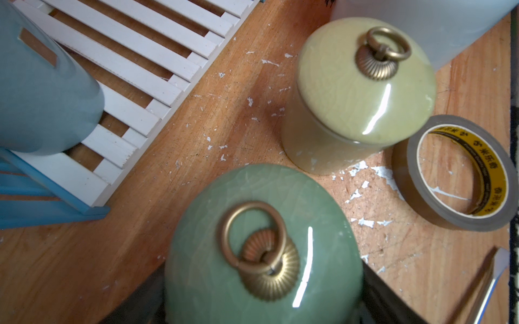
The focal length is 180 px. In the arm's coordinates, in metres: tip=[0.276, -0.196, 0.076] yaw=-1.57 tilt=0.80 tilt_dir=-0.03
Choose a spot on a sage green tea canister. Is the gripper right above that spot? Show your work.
Sage green tea canister: pixel (290, 257)
Going straight down, the gripper lands at: (262, 259)
Offset right in the image ~ 0.008 m
Offset up in the image ~ 0.007 m
Image right, in the arm's axes = (cos(yaw), sin(yaw)) = (cos(-1.57), sin(-1.57)) = (0.001, -1.000)
Image up, in the arm's axes = (-sin(yaw), cos(yaw)) = (1.000, 0.001)
Move = offset right * image right + offset up * image up = 0.008 * (0.001, -1.000) + 0.007 * (1.000, 0.001) = (0.007, -0.008) m
Target = tip + move = (0.276, -0.196) + (0.007, -0.008) = (0.283, -0.204) m
Length of the move = sqrt(0.007**2 + (-0.008)**2) = 0.011 m
Lined up (within 0.02 m)? 0.011 < 0.02, so yes
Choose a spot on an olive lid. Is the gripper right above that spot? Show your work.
Olive lid: pixel (373, 111)
Going straight down, the gripper lands at: (262, 259)
Offset right in the image ~ 0.056 m
Offset up in the image ~ 0.066 m
Image right, in the arm's axes = (cos(yaw), sin(yaw)) = (cos(-1.57), sin(-1.57)) = (0.001, -1.000)
Image up, in the arm's axes = (-sin(yaw), cos(yaw)) = (1.000, 0.001)
Move = offset right * image right + offset up * image up = 0.056 * (0.001, -1.000) + 0.066 * (1.000, 0.001) = (0.066, -0.056) m
Target = tip + move = (0.276, -0.196) + (0.066, -0.056) = (0.342, -0.252) m
Length of the move = sqrt(0.066**2 + (-0.056)**2) = 0.087 m
Lined up (within 0.02 m)? 0.087 >= 0.02, so no
